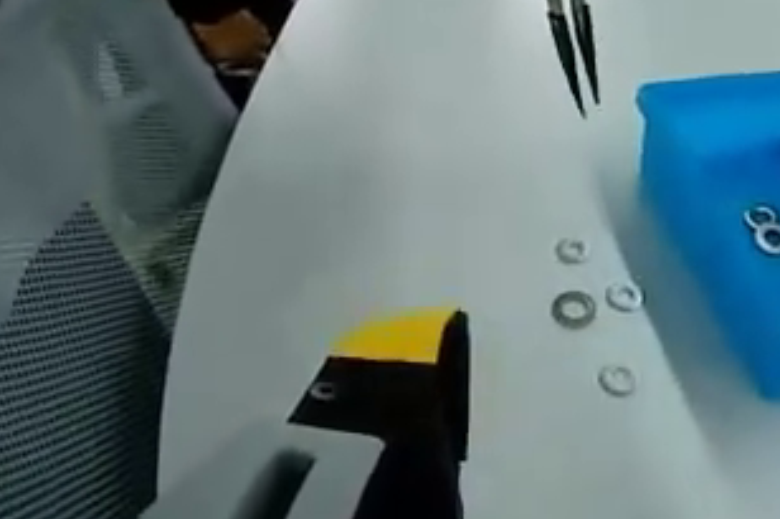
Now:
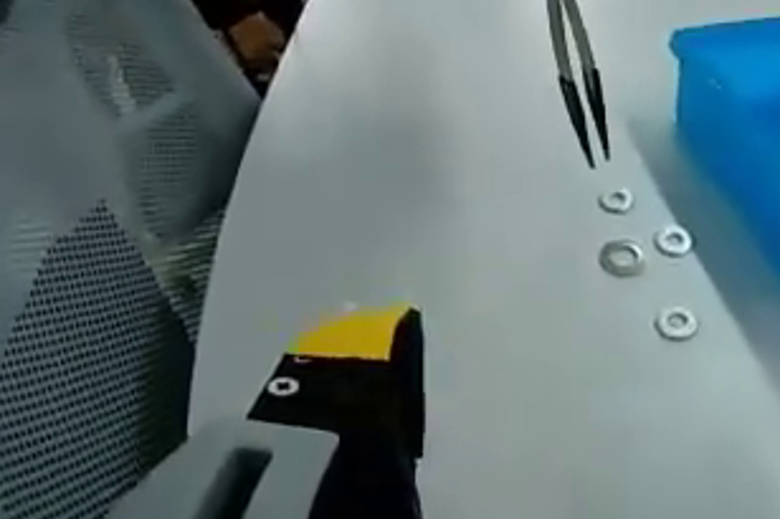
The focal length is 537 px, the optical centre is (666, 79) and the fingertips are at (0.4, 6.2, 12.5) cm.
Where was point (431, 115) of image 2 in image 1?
[405, 133]
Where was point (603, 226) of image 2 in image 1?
[559, 275]
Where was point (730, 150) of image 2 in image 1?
[688, 210]
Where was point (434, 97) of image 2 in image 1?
[410, 113]
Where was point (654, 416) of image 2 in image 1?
[592, 466]
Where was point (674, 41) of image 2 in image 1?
[641, 96]
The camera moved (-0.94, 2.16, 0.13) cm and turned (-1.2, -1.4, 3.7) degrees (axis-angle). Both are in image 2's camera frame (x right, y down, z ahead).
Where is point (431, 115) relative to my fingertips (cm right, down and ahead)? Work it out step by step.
Same point in image 1: (405, 133)
Lens distortion: too large to triangulate
Depth ≈ 28.3 cm
Right of the camera ≈ -13.3 cm
Down from the camera ≈ 2.0 cm
From the fingertips = (right, down, depth) - fingertips = (-13.3, 2.0, 28.3) - (0.4, 6.2, 12.5) = (-13.7, -4.2, 15.8) cm
If I closed now, would that point be between the fingertips? no
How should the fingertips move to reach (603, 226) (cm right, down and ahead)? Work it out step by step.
Same point in image 1: (559, 275)
Lens distortion: too large to triangulate
Depth ≈ 22.4 cm
Right of the camera ≈ -2.7 cm
Down from the camera ≈ 6.3 cm
From the fingertips = (right, down, depth) - fingertips = (-2.7, 6.3, 22.4) - (0.4, 6.2, 12.5) = (-3.1, 0.1, 9.9) cm
If I closed now, would that point be between the fingertips? no
